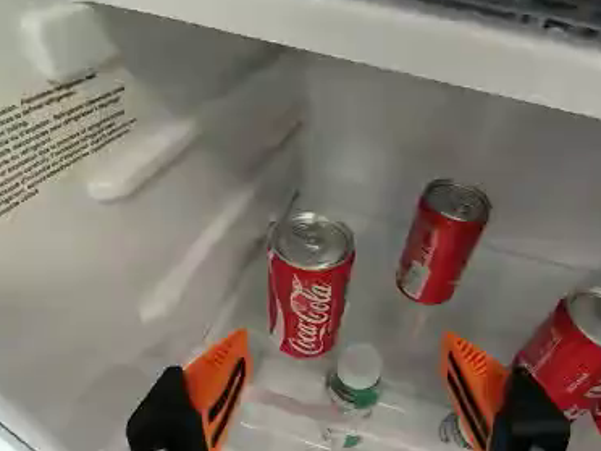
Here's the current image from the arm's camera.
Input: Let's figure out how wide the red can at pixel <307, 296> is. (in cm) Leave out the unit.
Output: 5.3
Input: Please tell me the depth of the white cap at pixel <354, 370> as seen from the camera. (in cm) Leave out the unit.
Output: 34.5
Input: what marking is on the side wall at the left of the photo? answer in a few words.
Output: several lines of dark printed text
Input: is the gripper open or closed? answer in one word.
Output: open
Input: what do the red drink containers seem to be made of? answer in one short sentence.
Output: they seem to be made of metal, probably aluminum.
